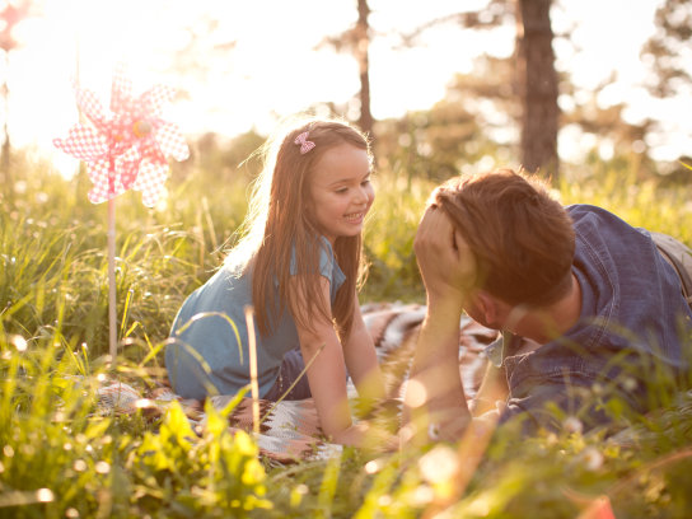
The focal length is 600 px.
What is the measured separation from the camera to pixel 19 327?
2455mm

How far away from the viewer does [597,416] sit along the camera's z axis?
1.55 metres

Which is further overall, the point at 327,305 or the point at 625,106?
the point at 625,106

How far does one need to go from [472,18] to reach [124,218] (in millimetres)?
7841

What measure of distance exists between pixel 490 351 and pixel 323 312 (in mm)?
618

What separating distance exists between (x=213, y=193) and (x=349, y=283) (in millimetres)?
3439

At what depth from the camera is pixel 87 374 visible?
78.4 inches

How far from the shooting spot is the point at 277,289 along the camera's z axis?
7.64ft

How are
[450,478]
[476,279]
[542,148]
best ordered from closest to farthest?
[450,478], [476,279], [542,148]

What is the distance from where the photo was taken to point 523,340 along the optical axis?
81.6 inches

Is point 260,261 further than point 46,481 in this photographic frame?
Yes

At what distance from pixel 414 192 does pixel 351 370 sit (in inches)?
125

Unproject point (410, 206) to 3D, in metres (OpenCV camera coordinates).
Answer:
(0.55, -0.45, 5.18)

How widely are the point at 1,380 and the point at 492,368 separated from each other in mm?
1607

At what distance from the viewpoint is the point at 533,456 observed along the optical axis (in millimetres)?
1138

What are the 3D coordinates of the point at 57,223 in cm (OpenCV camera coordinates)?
(-174, -22, 365)

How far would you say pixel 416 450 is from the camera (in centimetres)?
120

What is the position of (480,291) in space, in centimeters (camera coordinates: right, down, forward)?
(38, 9, 170)

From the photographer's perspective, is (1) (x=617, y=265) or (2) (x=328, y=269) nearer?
(1) (x=617, y=265)

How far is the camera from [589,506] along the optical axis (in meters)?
0.97

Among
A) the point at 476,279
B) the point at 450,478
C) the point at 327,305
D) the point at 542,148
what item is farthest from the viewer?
the point at 542,148

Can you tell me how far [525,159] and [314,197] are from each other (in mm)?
4842

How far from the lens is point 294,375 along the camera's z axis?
2681 mm
